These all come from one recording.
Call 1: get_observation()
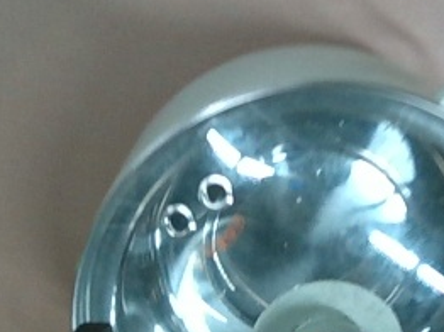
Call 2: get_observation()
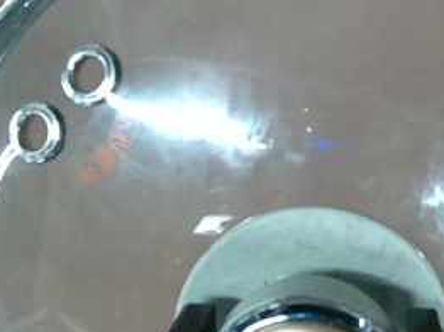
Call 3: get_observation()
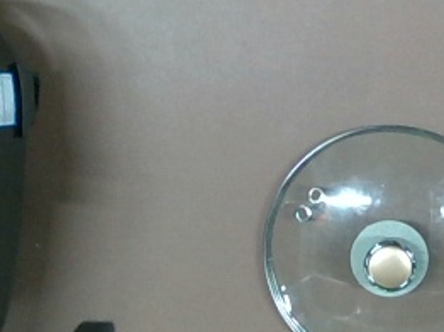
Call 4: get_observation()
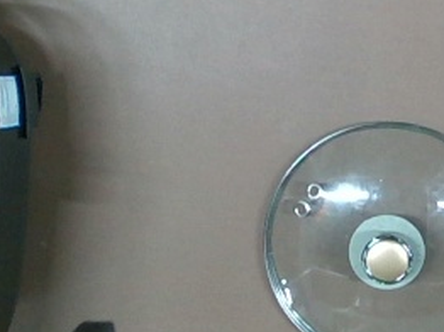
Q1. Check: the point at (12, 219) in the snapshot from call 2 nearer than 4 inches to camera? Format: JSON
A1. {"result": false}

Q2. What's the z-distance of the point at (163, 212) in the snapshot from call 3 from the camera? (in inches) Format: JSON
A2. {"result_in": 26}

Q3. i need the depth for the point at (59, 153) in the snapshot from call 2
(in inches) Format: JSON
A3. {"result_in": 8}

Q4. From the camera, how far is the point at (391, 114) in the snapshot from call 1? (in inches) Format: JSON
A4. {"result_in": 11}

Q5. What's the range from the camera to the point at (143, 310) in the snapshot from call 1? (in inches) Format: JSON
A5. {"result_in": 14}

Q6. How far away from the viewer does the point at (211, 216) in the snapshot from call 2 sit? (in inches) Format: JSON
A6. {"result_in": 8}

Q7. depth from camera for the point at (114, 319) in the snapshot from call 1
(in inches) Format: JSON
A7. {"result_in": 13}

